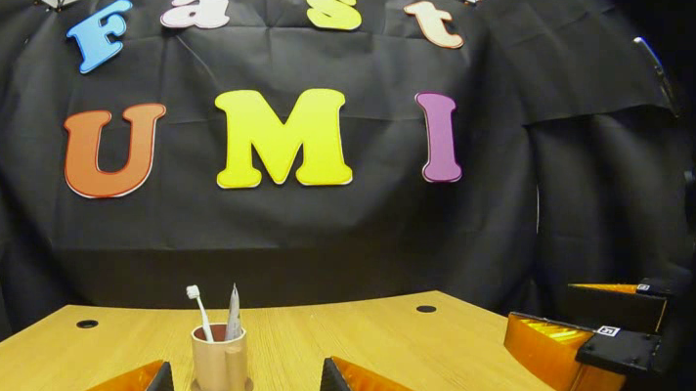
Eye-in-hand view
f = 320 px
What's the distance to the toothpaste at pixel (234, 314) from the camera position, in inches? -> 13.8
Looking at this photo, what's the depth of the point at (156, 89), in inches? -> 27.5
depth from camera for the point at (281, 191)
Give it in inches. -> 30.0
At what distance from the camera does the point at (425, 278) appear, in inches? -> 34.3
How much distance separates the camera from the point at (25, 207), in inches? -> 18.2
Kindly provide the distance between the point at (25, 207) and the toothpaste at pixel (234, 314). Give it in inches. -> 26.2
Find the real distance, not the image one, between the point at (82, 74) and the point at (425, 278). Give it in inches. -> 48.1
